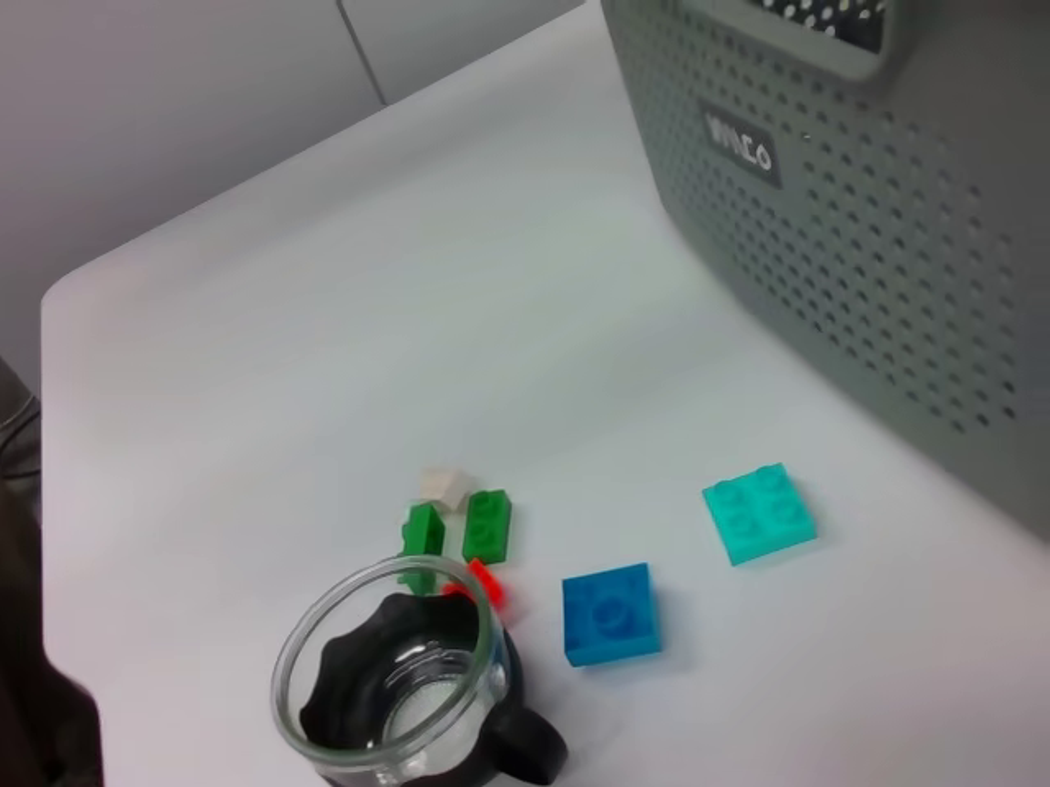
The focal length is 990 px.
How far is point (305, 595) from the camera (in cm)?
42.1
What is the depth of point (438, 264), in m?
0.58
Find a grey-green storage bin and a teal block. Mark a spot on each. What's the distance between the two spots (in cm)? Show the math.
Grey-green storage bin: pixel (847, 148), depth ≈ 29.7 cm
Teal block: pixel (760, 512), depth ≈ 36.1 cm
Gap in the image plane ≈ 11.6 cm
Depth gap = 36.1 − 29.7 = 6.4 cm
Distance = √(gap in the image plane² + depth gap²) = √(11.6² + 6.4²) = 13.2 cm
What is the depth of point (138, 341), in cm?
63.7
